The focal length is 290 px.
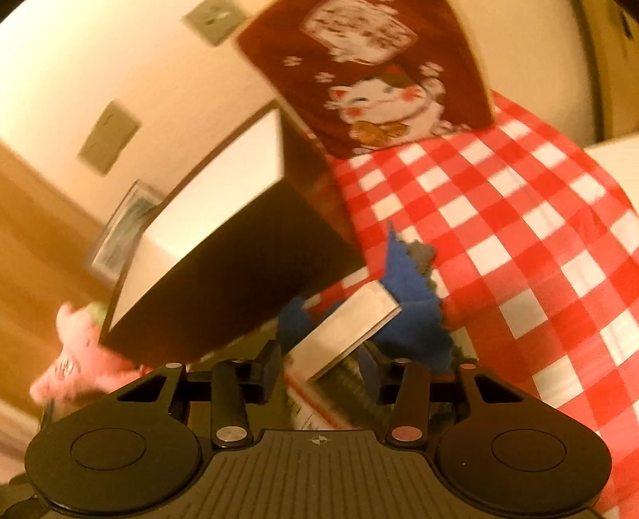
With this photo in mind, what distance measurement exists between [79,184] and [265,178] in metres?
0.504

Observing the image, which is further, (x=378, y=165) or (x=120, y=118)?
(x=120, y=118)

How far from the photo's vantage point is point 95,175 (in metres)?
0.516

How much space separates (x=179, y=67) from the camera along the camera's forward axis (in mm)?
397

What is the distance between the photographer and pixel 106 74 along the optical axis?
1.188ft

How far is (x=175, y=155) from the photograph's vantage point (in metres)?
0.531

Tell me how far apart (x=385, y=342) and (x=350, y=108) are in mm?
260

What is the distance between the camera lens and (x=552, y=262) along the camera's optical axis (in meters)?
0.162

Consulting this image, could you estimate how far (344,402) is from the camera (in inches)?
6.83

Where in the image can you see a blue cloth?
[411, 296]

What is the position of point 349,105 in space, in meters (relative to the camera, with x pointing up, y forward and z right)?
(0.193, 0.297, 0.035)

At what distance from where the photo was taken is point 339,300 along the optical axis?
10.44 inches

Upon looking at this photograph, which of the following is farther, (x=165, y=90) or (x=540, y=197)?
(x=165, y=90)

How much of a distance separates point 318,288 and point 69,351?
0.460m

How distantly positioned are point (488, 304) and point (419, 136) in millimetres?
214

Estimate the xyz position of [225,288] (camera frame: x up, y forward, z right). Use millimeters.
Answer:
(-12, 264, -86)

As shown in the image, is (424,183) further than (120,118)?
No

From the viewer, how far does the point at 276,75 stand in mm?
286
